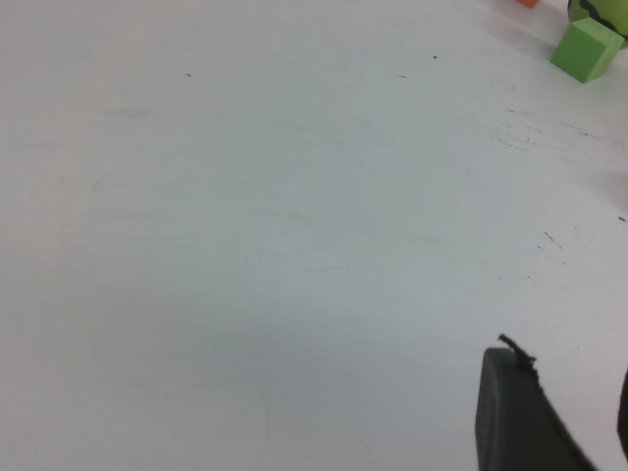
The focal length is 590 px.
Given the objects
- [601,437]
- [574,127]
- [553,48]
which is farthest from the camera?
[553,48]

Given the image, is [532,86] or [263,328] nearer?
[263,328]

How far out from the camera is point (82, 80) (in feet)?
1.08

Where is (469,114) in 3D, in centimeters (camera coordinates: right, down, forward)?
(10.5, -8.2, 39.5)

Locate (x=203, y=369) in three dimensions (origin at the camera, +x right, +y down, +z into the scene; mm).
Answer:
(-41, 50, 222)

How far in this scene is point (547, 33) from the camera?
1.716 ft

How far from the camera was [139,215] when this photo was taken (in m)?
0.27

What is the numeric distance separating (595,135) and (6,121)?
0.37 meters

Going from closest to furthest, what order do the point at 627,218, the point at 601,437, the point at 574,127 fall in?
the point at 601,437 < the point at 627,218 < the point at 574,127

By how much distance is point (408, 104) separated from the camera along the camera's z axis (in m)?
0.39

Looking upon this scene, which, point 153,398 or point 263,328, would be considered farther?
point 263,328

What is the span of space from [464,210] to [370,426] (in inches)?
5.78

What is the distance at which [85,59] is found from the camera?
34.4 centimetres

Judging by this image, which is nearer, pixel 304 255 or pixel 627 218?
pixel 304 255

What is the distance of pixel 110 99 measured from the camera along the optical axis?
0.32 metres

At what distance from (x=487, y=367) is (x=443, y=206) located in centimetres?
22.0

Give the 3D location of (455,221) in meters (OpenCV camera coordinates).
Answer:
(0.076, -0.008, 0.314)

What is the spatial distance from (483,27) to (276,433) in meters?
0.41

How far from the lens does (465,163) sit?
35.4 centimetres

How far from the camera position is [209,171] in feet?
0.98

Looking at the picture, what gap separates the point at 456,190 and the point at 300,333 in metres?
0.14

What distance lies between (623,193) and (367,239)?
0.19 metres

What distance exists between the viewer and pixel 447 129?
376 millimetres
